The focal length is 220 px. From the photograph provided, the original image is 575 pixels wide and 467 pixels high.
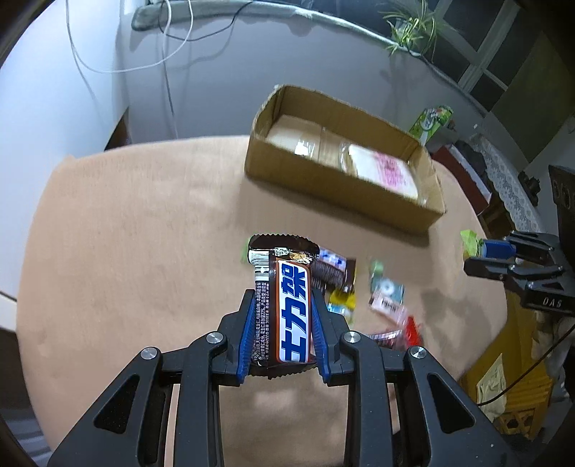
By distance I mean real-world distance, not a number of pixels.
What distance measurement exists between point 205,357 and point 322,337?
0.04 metres

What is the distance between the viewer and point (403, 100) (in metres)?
0.64

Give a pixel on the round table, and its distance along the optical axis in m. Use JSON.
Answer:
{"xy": [137, 230], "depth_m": 0.189}

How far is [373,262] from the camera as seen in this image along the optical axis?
9.26 inches

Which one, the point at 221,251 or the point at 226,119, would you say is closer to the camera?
the point at 221,251

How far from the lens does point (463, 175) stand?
623 millimetres

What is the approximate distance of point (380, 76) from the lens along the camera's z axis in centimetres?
55.2

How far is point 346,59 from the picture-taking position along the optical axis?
0.49 meters

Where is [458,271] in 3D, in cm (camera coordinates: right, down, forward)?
(28.2, 5.3, 27.1)

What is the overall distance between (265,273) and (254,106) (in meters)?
0.68

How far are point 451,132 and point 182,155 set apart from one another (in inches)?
40.43

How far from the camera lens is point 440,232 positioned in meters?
0.30

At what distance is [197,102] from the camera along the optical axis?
551 mm

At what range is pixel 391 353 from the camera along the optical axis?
2.70 inches

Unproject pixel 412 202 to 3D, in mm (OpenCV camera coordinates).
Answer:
(142, -40, 213)

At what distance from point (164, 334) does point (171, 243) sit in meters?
0.09

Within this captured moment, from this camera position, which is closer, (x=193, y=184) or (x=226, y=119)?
(x=193, y=184)

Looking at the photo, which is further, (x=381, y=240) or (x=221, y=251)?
(x=381, y=240)
